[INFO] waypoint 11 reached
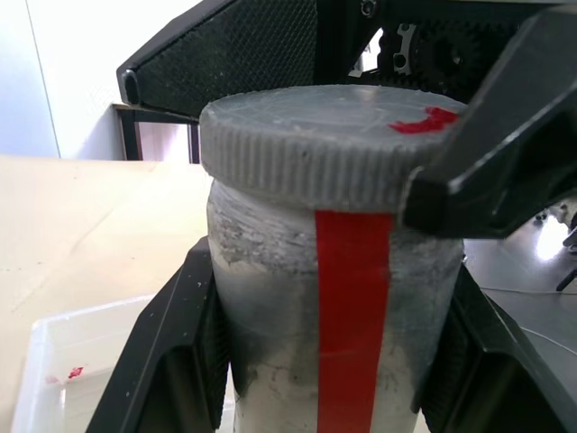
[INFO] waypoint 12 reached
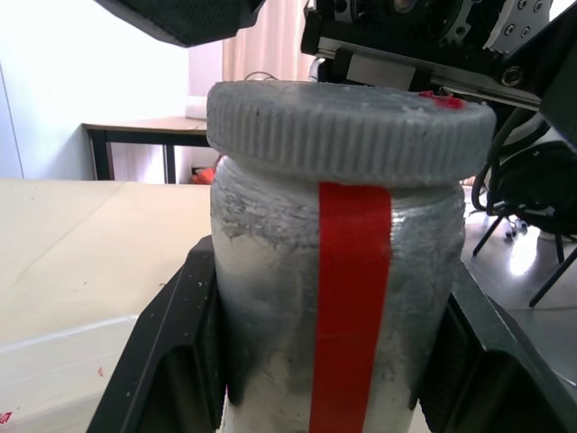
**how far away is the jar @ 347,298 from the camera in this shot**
About 0.056 m.

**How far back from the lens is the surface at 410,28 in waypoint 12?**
About 0.101 m.

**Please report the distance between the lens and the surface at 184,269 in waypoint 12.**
About 0.071 m.

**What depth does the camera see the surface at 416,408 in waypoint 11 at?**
About 0.071 m.

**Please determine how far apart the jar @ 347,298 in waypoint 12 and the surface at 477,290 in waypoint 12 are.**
About 0.029 m.

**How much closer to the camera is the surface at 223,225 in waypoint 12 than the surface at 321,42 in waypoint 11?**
0.028 m.

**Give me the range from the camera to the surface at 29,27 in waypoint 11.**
About 0.780 m.

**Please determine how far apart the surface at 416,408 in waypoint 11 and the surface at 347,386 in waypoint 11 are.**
About 0.020 m.

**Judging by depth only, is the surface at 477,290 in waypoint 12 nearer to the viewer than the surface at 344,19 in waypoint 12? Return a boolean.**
True

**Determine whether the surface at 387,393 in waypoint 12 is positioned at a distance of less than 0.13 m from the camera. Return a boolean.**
True

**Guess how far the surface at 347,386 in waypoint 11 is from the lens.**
About 0.061 m.

